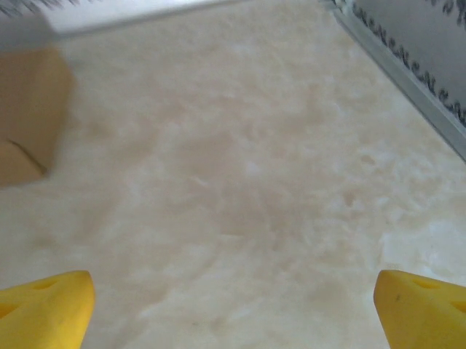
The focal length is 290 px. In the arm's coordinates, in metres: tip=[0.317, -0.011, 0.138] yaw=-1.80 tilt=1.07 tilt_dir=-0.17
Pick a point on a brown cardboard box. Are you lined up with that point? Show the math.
Brown cardboard box: pixel (36, 78)
Spot straight below the gripper: (253, 334)
Gap right in the image: about -0.217 m
Gap up in the image: about 0.236 m
Image right, in the arm's axes = (cos(yaw), sin(yaw)) = (cos(-1.80), sin(-1.80)) = (-0.227, -0.974)
Image up, in the arm's axes = (-sin(yaw), cos(yaw)) = (0.974, -0.227)
Move = gap right * image right + gap up * image up = -0.217 * (-0.227, -0.974) + 0.236 * (0.974, -0.227) = (0.279, 0.158) m
Goal = tip + move = (0.317, -0.011) + (0.279, 0.158) = (0.596, 0.147) m
Distance to move = sqrt(0.279^2 + 0.158^2) = 0.321 m
Lined up (within 0.02 m)? 0.321 >= 0.02, so no
